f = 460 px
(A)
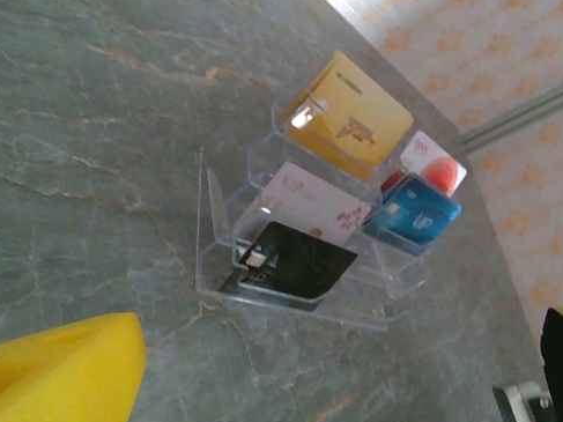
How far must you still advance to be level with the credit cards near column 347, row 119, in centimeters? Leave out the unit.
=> 20.3
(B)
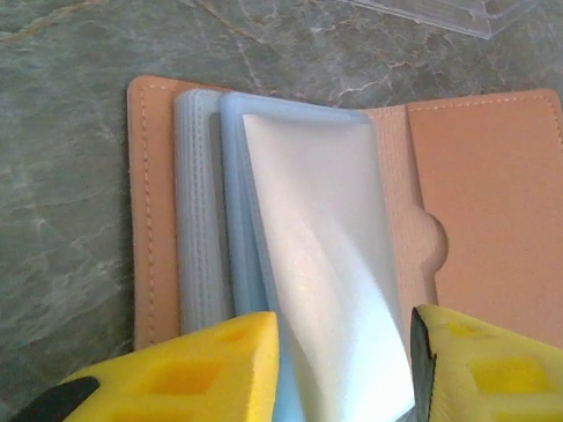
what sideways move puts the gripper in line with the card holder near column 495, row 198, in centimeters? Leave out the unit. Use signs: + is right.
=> 5.3
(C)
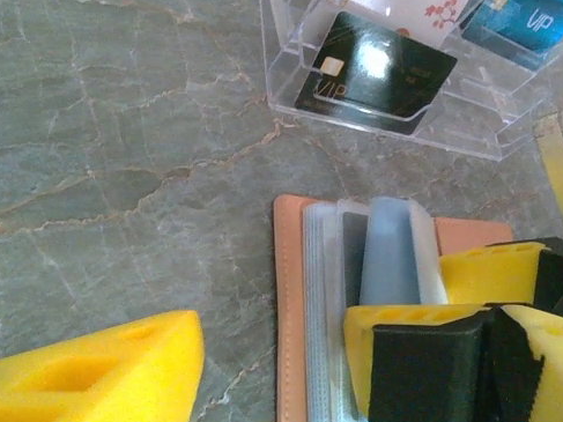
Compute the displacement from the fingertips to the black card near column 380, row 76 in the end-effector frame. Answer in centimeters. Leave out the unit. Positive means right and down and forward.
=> [1.8, -0.9, 16.8]
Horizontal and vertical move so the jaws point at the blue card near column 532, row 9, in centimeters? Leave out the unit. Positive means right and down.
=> [11.6, -3.5]
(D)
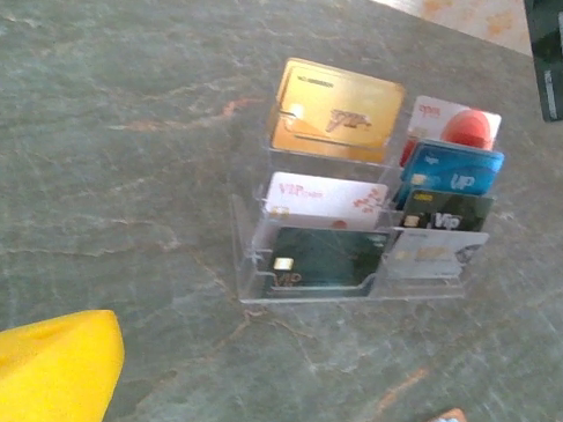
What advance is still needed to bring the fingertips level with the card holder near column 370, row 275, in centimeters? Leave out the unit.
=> 19.2
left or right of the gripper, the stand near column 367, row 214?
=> right
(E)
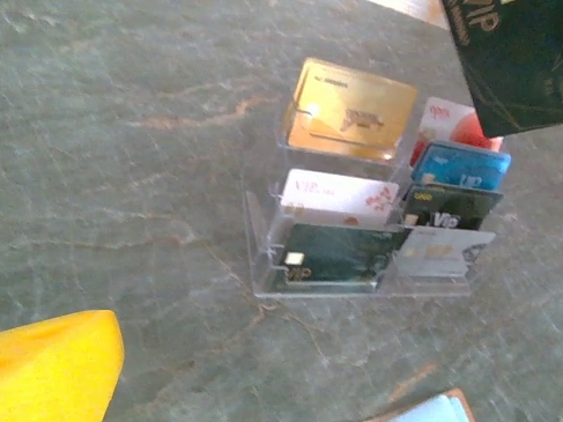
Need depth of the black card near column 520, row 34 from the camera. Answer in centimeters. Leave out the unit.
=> 18.1
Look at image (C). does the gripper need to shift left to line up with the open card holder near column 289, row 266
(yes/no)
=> Yes
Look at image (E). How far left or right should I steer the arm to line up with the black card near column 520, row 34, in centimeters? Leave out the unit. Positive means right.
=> 7.0
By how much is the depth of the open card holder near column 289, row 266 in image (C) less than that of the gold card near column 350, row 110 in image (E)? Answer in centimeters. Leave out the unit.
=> 11.3
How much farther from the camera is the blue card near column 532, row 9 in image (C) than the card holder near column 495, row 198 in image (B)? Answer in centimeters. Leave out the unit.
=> 12.1
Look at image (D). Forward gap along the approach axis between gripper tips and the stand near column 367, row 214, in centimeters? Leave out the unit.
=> 20.3
